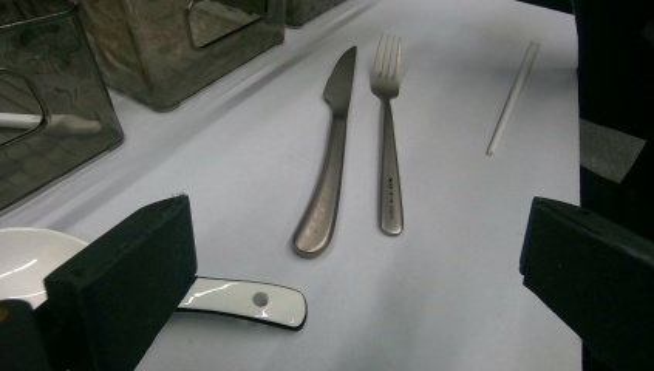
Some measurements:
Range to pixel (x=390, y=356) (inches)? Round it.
5 inches

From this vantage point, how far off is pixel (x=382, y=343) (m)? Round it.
0.14 meters

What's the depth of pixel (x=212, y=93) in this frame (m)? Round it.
0.25 meters

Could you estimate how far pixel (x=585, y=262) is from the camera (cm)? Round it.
7 centimeters

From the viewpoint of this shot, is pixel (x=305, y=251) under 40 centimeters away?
Yes

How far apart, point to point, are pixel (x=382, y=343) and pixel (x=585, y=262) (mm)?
93 millimeters

